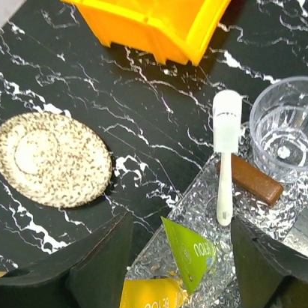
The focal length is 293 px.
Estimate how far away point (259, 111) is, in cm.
26.5
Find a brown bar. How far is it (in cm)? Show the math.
Location: (250, 179)
Endpoints: (245, 190), (259, 170)
Size in pixels = √((259 - 245)² + (190 - 170)²) = 24 px
Actual size ≈ 2.1 cm
Depth = focal length × actual size / size in pixels = 293 × 2.1 / 24 = 25.6 cm
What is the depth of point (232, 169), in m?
0.254
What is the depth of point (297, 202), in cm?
31.6
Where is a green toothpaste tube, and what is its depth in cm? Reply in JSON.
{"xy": [190, 251], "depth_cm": 19.3}
